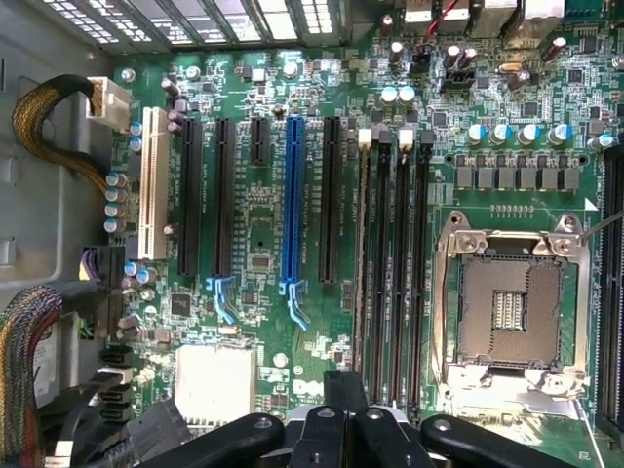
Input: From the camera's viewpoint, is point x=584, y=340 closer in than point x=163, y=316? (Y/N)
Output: Y.
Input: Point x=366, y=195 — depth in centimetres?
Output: 21.1cm.
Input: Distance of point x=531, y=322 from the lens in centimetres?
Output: 19.9cm.
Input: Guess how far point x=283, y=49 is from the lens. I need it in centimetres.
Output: 21.9cm.
